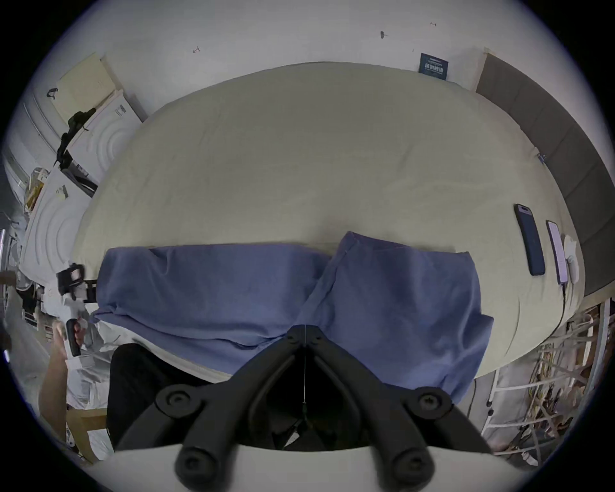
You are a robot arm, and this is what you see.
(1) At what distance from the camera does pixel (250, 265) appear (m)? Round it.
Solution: 0.23 m
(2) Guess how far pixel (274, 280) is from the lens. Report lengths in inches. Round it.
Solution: 8 in
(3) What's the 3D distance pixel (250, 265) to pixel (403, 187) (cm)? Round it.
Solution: 24 cm
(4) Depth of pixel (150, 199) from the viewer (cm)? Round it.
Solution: 31 cm
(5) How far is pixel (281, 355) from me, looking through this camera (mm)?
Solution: 69 mm
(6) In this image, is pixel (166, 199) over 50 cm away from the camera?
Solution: no
